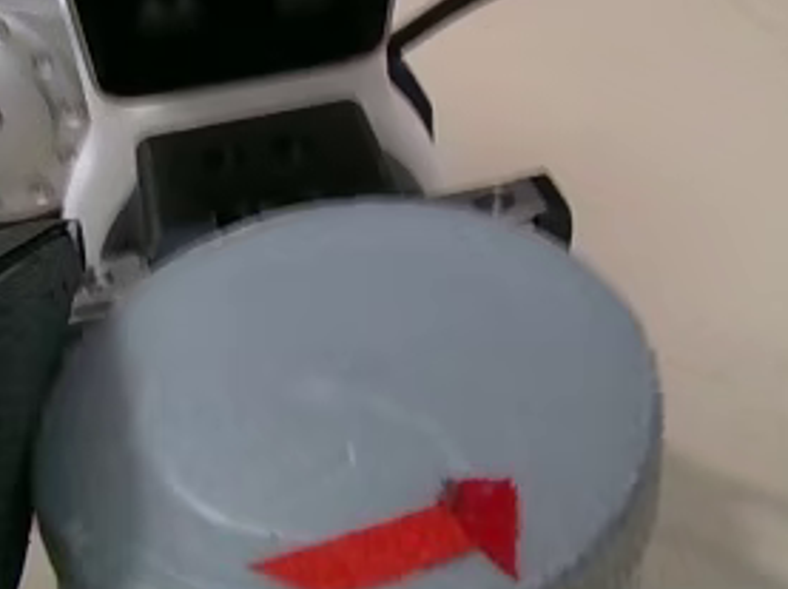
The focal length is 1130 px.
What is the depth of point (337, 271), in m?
0.094
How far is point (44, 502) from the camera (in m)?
0.083
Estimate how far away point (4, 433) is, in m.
0.080
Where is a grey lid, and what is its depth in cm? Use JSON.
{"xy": [328, 362], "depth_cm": 8.5}
